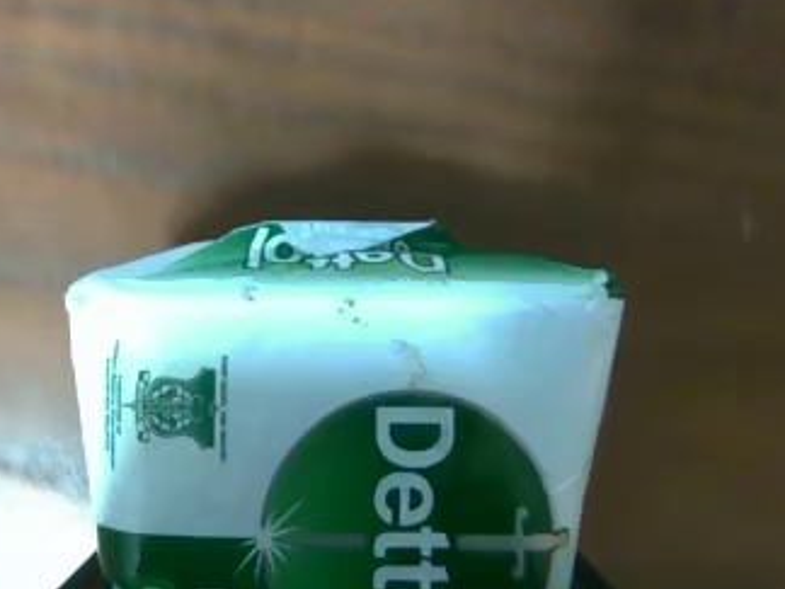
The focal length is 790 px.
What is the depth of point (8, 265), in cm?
10.7
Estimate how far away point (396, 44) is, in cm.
10.8
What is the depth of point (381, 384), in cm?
6.7
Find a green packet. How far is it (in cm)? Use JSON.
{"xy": [340, 374], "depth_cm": 6.7}
